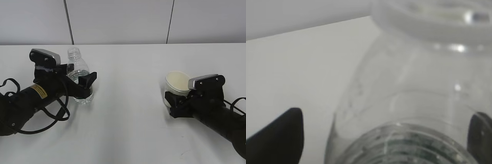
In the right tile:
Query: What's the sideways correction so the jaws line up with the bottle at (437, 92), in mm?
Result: Right by 51 millimeters
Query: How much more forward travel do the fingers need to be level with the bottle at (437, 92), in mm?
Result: 132 millimeters
